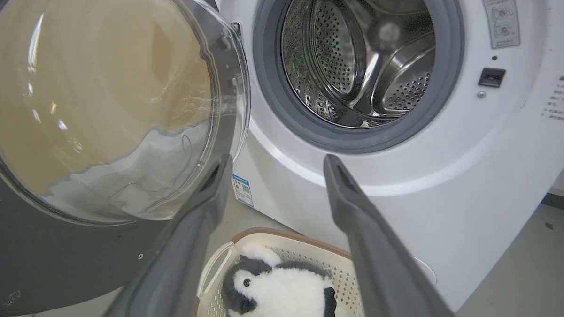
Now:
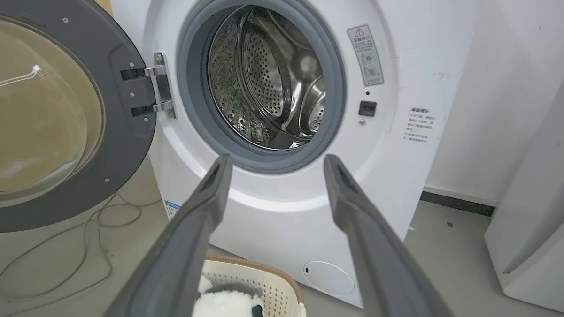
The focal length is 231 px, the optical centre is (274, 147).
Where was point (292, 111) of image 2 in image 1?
[364, 88]
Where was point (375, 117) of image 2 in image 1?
[501, 88]
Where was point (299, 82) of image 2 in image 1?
[375, 54]
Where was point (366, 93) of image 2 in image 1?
[493, 57]
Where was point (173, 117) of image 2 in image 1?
[246, 91]
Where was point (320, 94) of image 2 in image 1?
[401, 66]
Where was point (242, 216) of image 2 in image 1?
[312, 196]
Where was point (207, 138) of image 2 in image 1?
[280, 113]
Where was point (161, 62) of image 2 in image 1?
[238, 32]
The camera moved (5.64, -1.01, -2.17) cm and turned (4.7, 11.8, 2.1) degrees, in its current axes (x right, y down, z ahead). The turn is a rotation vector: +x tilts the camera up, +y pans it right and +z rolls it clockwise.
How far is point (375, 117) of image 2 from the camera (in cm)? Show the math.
Match in image 1: (501, 88)
Lens distortion: too large to triangulate
Depth by eye: about 33.6 cm
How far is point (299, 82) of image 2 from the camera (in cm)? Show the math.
Match in image 1: (375, 54)
Lens distortion: small
Without the rotation = (375, 54) rotated by (-4.7, -11.8, -2.1) degrees = (318, 78)
Disparity in x = 318 - 299 = 19 px
Pixels from centre = 318 - 274 = 44 px
Depth = (focal length * move right - pixels from centre * move ahead) / disparity = (231 * 5.64 - 44 * (-2.17)) / 19 = (1302.84 - (-95.48)) / 19 = 1398.32 / 19 = 73.6 cm
